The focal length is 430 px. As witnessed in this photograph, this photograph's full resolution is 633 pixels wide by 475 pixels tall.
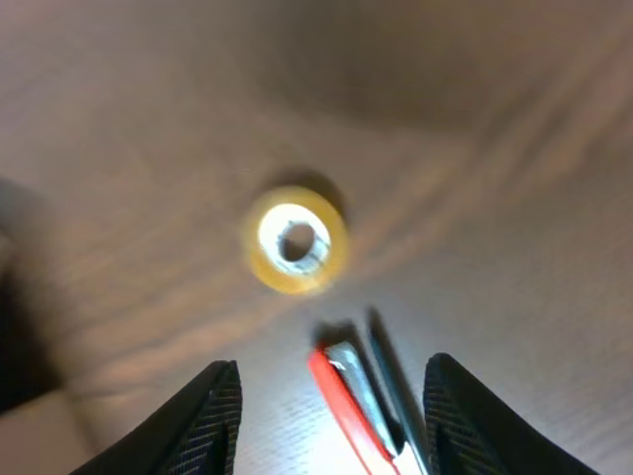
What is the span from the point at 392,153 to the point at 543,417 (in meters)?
0.17

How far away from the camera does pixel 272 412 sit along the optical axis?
0.828 ft

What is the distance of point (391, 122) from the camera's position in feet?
0.77

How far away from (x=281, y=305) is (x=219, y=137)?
10.4 centimetres

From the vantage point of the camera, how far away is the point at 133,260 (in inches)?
10.33

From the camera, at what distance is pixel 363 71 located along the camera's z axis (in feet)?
0.78

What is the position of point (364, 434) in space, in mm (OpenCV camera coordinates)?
(26, 105, 226)

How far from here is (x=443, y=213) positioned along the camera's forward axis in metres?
0.23

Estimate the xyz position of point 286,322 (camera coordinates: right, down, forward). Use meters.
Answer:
(-0.017, 0.049, 0.249)

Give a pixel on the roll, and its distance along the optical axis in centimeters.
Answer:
(296, 240), 24.6 centimeters

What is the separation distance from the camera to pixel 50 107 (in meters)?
0.27

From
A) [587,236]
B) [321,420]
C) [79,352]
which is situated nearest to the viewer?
[587,236]

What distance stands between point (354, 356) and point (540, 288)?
0.351ft

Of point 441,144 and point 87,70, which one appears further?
point 87,70

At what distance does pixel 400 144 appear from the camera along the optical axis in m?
0.23

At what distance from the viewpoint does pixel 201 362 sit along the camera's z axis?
25.8cm

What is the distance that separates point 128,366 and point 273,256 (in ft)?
0.39
